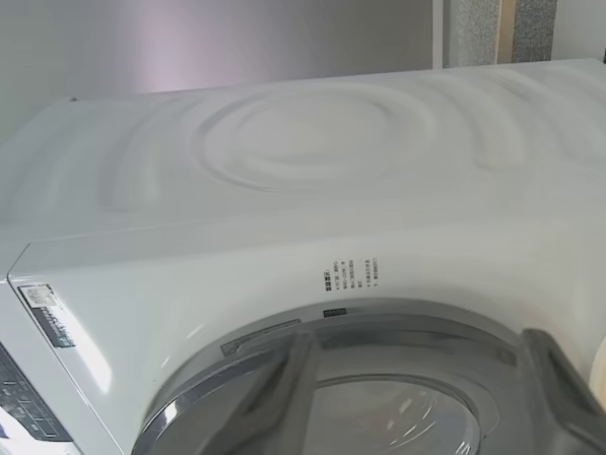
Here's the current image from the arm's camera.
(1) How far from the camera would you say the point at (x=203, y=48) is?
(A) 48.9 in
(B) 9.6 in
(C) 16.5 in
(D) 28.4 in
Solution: (A)
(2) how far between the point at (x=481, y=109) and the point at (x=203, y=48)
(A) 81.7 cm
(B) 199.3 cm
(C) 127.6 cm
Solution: (A)
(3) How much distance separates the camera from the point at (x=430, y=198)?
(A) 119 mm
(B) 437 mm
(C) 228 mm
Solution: (B)
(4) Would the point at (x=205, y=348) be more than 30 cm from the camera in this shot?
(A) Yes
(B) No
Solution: (A)
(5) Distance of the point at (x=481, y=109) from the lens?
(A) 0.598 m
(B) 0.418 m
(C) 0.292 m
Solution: (A)
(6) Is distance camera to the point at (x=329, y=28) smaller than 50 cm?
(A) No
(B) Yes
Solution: (A)
